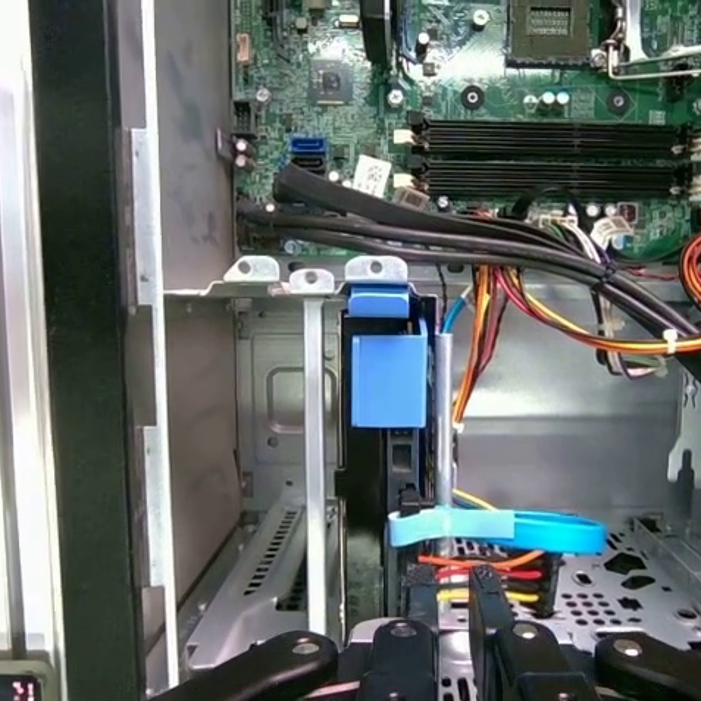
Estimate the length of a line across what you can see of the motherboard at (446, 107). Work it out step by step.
Real span ≈ 23.0 cm
Endpoints: (234, 81), (693, 138)
Span in pixels = √((693 - 234)² + (138 - 81)²) = 463 px
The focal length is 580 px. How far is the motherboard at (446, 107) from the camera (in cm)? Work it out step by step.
Depth = focal length × real span / span in pixels = 580 × 23.0 / 463 = 28.8 cm
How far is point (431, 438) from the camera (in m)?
0.18
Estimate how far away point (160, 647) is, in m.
0.16
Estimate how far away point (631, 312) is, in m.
0.24
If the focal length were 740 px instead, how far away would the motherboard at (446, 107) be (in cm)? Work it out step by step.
Depth = focal length × real span / span in pixels = 740 × 23.0 / 463 = 36.8 cm
